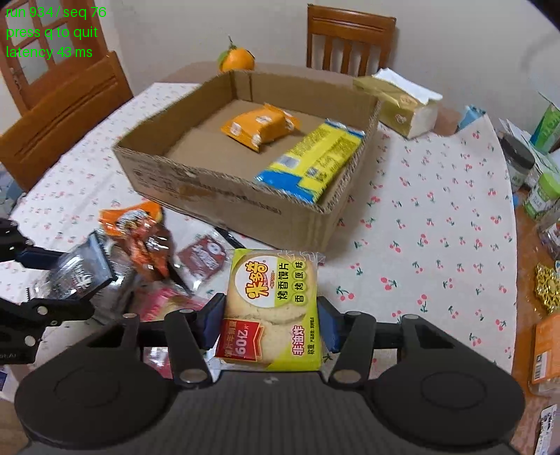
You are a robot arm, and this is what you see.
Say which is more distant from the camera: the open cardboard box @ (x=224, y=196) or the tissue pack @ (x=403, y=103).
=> tissue pack
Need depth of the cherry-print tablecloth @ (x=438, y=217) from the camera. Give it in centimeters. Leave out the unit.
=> 26.9
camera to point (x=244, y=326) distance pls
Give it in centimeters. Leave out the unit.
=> 12.6
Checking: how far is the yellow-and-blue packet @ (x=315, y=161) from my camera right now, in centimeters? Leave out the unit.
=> 27.6
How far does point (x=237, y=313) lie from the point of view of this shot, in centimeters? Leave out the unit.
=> 13.0
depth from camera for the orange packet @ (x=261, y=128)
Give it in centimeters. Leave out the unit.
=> 30.0
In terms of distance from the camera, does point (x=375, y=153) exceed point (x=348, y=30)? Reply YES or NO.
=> NO
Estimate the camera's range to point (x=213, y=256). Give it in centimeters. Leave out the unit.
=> 24.6
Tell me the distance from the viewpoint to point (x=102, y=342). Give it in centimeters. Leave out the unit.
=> 6.6
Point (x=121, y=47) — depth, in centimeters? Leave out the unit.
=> 131.3
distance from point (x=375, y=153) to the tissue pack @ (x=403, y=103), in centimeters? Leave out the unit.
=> 10.1
